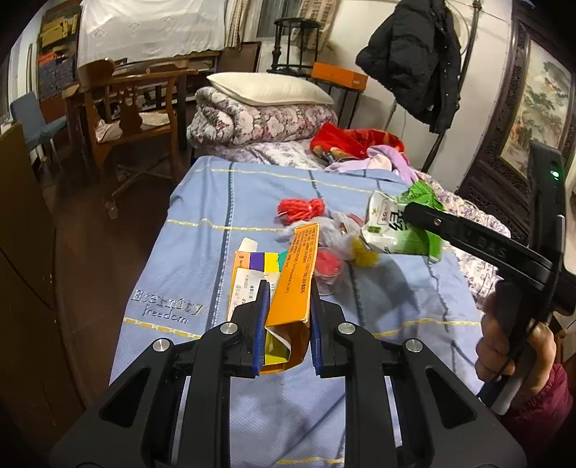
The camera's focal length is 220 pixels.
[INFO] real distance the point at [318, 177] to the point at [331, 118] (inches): 39.2
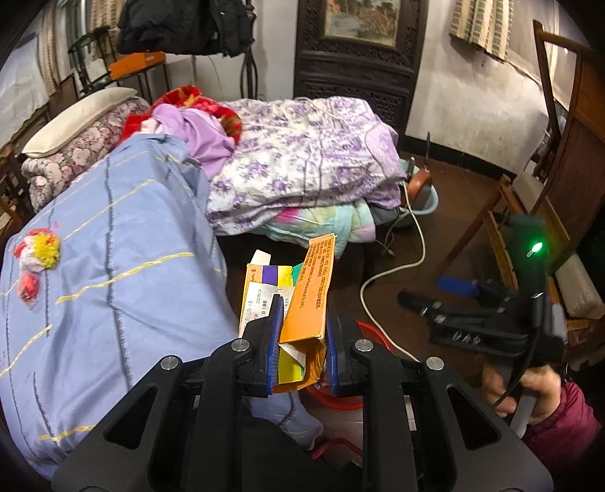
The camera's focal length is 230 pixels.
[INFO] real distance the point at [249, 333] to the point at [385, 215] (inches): 19.6
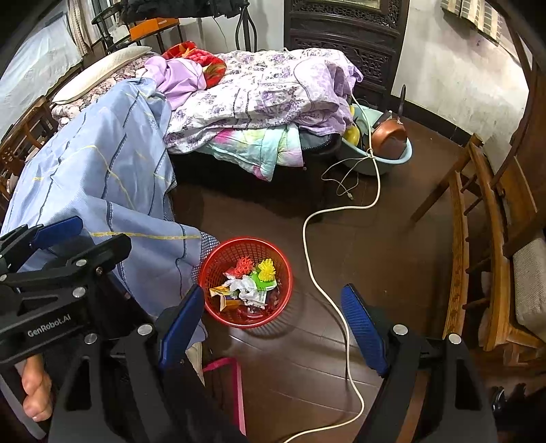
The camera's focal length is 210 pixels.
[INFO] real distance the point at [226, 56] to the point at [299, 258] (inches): 39.5
